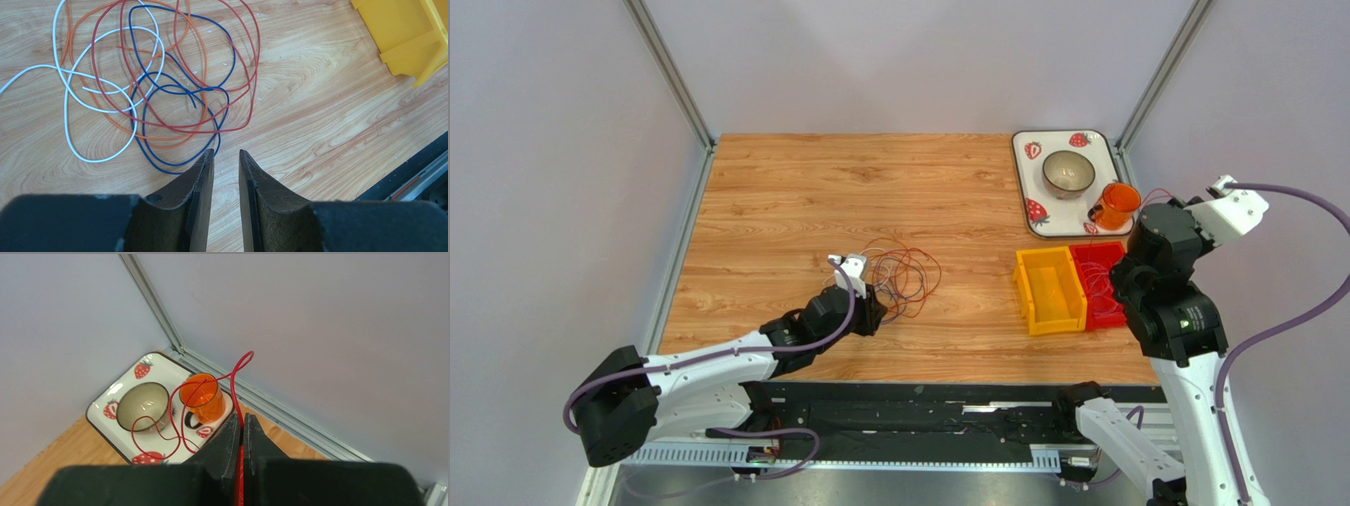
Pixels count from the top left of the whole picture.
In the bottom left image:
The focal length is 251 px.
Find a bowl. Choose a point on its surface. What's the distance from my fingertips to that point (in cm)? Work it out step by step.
Where the fingertips would meet: pixel (240, 421), depth: about 14.9 cm
Bowl: pixel (144, 406), depth: about 60.8 cm
Ahead = object depth - fingertip depth = 60.8 - 14.9 = 45.9 cm
Right of the fingertips: about -23.4 cm
Down from the fingertips: about 1.7 cm
Total distance = sqrt(ahead^2 + right^2 + down^2) = sqrt(45.9^2 + (-23.4)^2 + 1.7^2) = 51.5 cm
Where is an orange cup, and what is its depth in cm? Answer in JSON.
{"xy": [200, 396], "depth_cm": 58.2}
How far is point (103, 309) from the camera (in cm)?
59.0
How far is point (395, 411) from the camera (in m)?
0.375
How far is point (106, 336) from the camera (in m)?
0.629
